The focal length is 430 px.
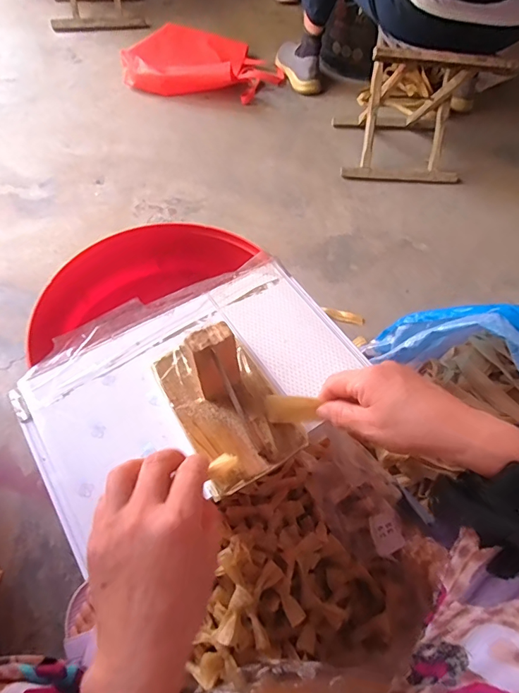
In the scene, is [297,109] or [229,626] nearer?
[229,626]

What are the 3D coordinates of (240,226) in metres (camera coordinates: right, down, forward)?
(-0.046, -0.293, 1.061)

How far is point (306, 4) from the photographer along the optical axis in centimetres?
117.8

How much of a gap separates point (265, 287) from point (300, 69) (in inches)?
45.51

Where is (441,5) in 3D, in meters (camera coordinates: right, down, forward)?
(0.359, -0.672, 0.857)

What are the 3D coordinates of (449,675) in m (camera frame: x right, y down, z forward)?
(0.164, 0.283, 0.374)

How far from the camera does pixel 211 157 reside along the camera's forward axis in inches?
46.65

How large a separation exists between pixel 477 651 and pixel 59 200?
1134 mm

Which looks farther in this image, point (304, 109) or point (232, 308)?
point (304, 109)

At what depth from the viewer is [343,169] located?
1.15 m

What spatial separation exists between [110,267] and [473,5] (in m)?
0.88

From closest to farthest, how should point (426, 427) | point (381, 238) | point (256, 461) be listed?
point (426, 427) < point (256, 461) < point (381, 238)

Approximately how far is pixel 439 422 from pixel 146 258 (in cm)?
42.4

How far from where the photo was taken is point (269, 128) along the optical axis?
1.26 meters

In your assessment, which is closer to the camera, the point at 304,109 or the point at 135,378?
the point at 135,378

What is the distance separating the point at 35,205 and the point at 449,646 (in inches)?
44.74

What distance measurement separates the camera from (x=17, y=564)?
656 mm

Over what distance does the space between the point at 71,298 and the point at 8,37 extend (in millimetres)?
1432

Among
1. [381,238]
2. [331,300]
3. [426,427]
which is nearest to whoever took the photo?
[426,427]

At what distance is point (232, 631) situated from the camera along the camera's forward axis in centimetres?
47.1

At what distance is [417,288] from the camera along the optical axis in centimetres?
96.3

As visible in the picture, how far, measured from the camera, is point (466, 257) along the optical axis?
40.34 inches

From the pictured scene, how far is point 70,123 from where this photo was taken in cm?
119.6
